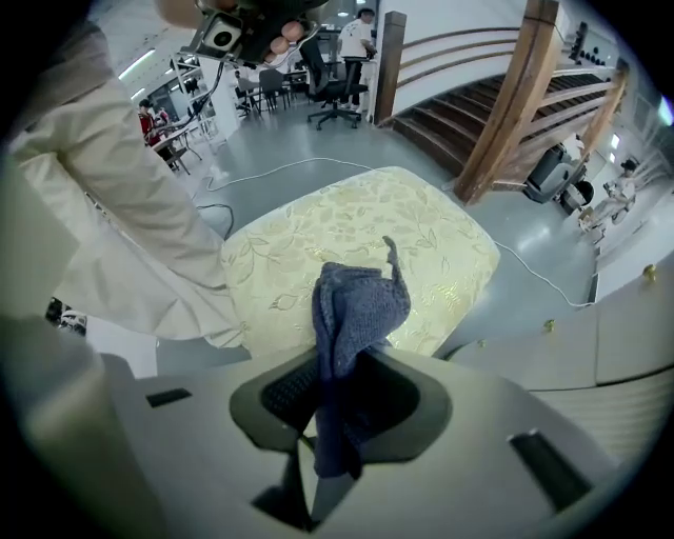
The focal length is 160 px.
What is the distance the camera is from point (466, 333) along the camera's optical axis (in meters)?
0.488

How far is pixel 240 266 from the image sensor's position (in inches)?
6.29

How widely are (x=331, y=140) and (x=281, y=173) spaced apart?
65.2cm

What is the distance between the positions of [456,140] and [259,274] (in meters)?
1.777

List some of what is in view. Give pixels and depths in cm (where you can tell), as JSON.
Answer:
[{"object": "wooden staircase", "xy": [507, 95]}, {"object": "cloth", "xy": [353, 311], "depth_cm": 9.4}]

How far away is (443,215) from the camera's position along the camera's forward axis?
194 millimetres

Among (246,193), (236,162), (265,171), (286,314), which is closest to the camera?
(286,314)

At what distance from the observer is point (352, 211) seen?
193 mm

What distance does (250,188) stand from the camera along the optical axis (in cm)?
90.9

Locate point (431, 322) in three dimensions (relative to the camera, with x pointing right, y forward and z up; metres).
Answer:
(0.085, 0.135, -0.051)

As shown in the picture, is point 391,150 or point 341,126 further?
point 341,126

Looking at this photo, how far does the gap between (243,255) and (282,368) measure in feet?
0.473

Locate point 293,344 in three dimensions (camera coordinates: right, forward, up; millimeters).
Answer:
(-41, 127, -65)

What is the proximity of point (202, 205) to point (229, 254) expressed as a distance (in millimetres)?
1159

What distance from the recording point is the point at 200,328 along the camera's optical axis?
1.244 ft

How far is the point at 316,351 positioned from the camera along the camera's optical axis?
0.298ft

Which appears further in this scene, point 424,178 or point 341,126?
point 341,126

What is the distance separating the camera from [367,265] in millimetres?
157
